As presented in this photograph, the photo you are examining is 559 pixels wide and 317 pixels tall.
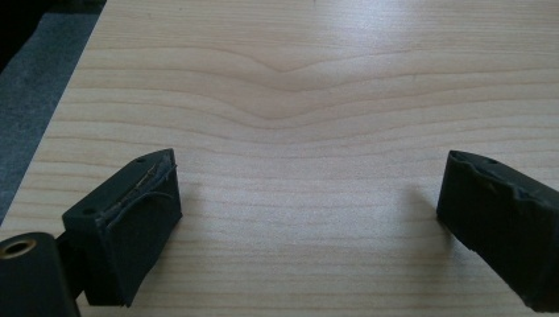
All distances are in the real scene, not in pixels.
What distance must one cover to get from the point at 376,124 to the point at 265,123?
1.75 inches

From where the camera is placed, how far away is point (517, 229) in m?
0.063

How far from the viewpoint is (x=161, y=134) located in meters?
0.115

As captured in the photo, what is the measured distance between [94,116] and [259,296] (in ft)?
0.320

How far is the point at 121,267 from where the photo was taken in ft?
0.206

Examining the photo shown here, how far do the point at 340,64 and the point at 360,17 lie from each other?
0.032m

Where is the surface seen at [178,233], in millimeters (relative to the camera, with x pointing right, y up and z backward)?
(-35, -26, -98)

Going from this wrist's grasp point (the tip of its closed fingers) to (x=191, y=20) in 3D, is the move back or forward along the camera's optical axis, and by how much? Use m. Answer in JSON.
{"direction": "forward", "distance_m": 0.028}

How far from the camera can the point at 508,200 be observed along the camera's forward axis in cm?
6.5

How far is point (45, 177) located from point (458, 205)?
14.2cm

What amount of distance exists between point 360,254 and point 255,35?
10.7cm

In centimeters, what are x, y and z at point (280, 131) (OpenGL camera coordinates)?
(0.0, 1.1, -11.4)

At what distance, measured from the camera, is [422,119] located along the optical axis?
116 millimetres

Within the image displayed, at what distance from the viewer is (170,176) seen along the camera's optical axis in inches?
3.27

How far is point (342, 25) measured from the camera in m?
0.138

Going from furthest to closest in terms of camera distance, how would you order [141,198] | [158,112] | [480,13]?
[480,13], [158,112], [141,198]

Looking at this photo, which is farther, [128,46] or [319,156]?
[128,46]

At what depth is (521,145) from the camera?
0.361 feet

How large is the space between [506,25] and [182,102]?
0.157 m

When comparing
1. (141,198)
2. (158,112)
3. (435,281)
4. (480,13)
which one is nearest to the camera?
(141,198)

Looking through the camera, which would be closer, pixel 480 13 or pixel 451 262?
pixel 451 262

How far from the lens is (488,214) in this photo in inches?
2.79

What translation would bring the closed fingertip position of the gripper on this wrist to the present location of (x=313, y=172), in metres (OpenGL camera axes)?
(0.003, 0.002, 0.007)

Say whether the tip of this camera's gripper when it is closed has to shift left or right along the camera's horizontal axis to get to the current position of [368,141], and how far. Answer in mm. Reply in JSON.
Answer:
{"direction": "right", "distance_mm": 25}

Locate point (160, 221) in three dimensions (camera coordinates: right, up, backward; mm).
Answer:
(-33, -17, -78)

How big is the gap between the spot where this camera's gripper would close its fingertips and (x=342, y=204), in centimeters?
1.9
